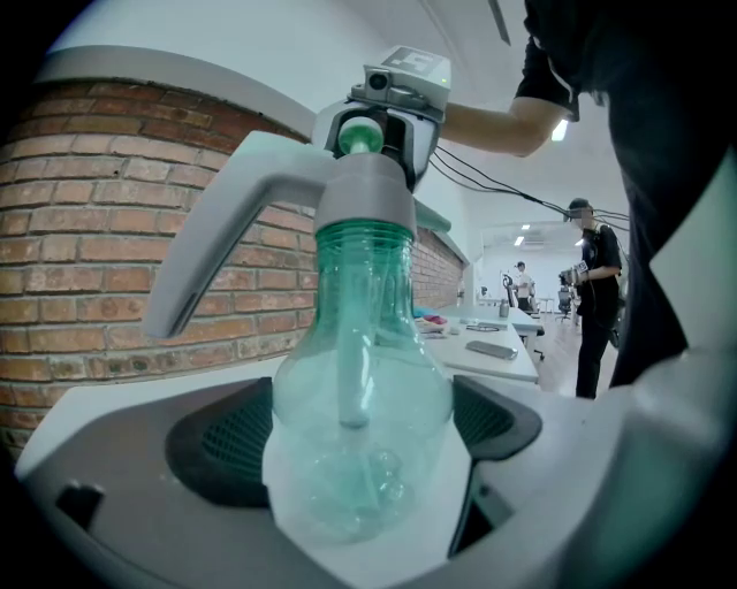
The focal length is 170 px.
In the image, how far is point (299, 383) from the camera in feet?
0.21

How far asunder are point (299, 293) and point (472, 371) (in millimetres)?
520

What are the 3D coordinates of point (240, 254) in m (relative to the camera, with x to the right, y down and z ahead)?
(-0.307, -0.099, 0.357)

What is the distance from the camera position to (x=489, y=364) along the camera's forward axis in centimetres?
38.3

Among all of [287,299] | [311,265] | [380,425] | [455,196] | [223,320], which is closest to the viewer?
[380,425]

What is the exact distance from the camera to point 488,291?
133.34 inches

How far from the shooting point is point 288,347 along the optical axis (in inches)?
18.33

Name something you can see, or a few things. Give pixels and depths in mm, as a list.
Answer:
- bottle (359, 403): 59 mm

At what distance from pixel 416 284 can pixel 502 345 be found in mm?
757

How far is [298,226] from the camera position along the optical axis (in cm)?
48.1

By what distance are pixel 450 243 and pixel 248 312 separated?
5.742 feet

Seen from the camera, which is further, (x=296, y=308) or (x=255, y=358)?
(x=296, y=308)

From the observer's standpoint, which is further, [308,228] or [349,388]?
[308,228]

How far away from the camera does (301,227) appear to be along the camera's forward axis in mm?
488

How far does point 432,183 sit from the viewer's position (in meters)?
1.03

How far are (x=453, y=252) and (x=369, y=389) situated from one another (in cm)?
245.5

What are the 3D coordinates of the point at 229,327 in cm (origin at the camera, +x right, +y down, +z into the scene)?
(-32.4, 7.4, 34.1)

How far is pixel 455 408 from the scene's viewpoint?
7.2 cm
